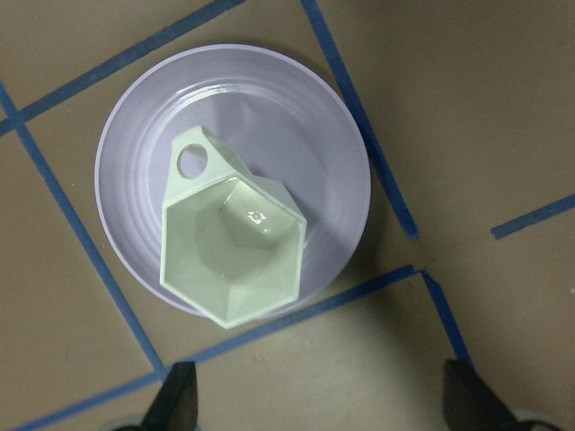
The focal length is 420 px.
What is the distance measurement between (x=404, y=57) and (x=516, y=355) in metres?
0.252

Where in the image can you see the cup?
(232, 251)

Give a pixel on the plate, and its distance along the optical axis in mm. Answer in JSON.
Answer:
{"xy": [305, 117], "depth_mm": 300}

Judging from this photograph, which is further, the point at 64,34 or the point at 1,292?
the point at 1,292

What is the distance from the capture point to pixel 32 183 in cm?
33.3

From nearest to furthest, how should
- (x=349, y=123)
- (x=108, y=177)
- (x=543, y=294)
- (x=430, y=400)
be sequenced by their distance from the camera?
(x=349, y=123)
(x=108, y=177)
(x=543, y=294)
(x=430, y=400)

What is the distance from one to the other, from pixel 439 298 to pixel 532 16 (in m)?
0.215

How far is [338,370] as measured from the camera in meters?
0.349

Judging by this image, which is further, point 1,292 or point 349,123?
point 1,292

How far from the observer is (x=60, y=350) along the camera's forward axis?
36.1 centimetres

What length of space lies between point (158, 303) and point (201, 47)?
20.5cm

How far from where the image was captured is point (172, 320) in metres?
0.349

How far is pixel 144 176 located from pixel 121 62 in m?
0.086

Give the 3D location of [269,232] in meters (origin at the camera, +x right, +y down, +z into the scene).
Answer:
(-0.017, 0.013, 0.313)

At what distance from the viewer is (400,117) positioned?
306mm

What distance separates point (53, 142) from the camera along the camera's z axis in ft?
1.066

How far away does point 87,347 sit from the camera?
0.358m

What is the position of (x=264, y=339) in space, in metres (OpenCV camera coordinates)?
(-0.022, 0.105, 0.347)

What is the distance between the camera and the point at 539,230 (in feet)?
1.038
